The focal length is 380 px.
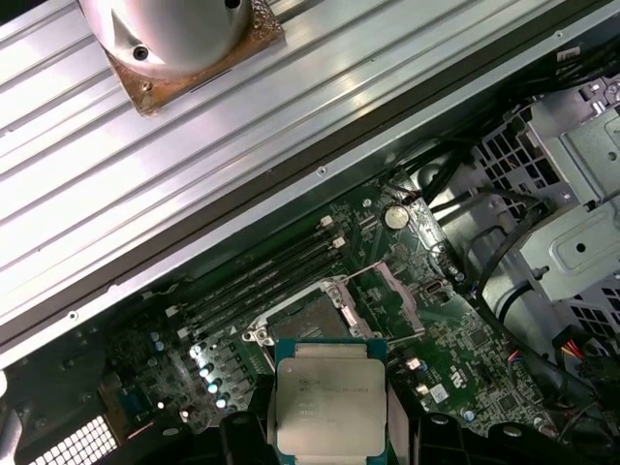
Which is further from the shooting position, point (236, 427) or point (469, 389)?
point (469, 389)

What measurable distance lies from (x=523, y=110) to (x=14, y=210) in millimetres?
443

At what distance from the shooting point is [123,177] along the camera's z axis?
36.2cm

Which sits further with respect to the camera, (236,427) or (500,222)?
(500,222)

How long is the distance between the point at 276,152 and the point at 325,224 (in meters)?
0.092

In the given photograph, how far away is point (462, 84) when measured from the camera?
187 millimetres

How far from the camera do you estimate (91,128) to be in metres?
0.365

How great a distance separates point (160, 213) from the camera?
1.175 feet

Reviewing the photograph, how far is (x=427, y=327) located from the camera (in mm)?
324

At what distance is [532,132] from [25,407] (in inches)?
13.71

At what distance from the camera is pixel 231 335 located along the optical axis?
0.326 meters

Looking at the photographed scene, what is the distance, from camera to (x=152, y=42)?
1.040 feet

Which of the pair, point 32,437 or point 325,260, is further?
point 325,260

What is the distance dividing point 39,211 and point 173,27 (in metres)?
0.214

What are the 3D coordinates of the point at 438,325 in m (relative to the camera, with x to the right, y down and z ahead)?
(0.109, 0.075, 0.325)

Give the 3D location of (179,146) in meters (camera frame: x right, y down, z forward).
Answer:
(-0.124, -0.086, 0.363)

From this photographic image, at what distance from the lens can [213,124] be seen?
36.5 cm

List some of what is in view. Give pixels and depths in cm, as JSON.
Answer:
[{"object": "cpu cover", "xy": [406, 295], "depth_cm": 31.1}]
